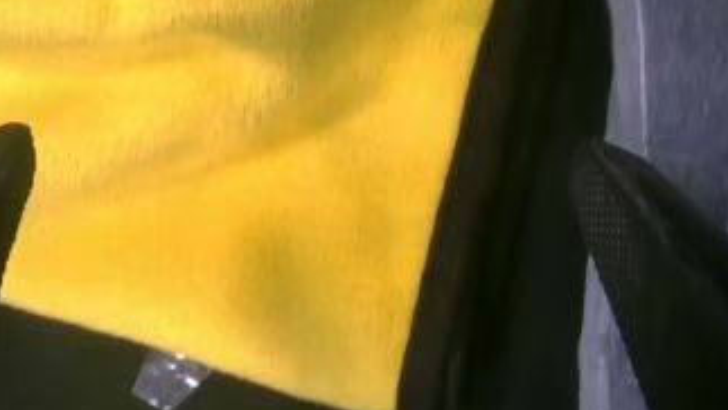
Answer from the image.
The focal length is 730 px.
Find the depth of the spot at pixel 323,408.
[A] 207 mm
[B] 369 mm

A

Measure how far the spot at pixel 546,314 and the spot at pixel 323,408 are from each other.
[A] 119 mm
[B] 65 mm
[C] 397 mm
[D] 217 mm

B

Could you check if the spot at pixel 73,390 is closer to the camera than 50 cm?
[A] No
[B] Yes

B

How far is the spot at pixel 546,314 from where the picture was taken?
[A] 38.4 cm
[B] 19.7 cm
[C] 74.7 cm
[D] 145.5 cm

B

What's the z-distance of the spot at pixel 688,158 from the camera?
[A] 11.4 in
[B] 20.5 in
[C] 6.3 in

C

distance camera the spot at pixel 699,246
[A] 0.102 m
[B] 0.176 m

A

